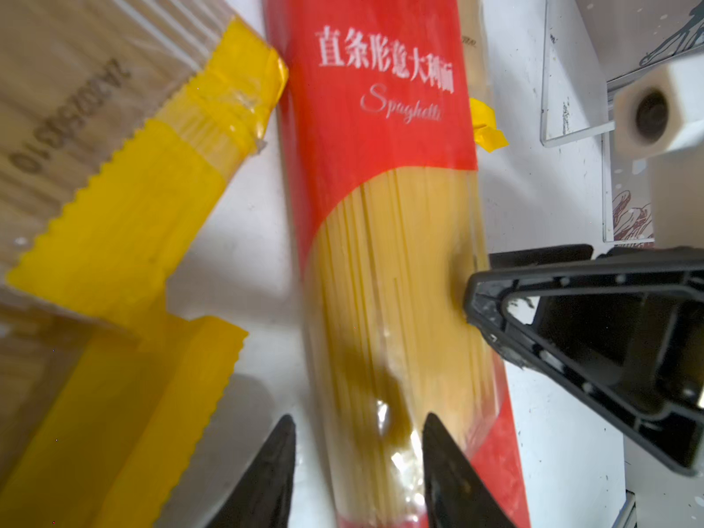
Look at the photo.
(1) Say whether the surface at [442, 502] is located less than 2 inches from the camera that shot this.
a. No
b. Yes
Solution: a
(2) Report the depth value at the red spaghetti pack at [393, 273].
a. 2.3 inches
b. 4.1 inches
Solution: b
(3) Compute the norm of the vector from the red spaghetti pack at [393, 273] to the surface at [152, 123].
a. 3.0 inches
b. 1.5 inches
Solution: a
